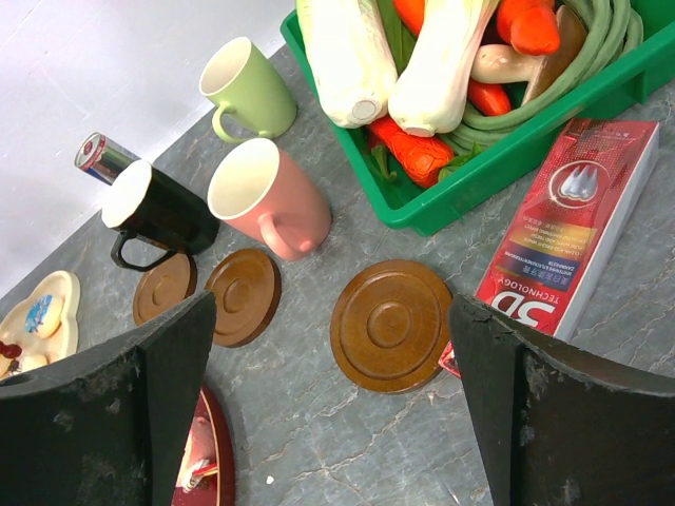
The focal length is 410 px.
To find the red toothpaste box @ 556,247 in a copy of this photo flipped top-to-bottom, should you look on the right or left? right
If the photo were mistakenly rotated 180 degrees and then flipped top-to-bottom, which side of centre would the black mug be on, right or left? right
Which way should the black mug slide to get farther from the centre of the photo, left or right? left
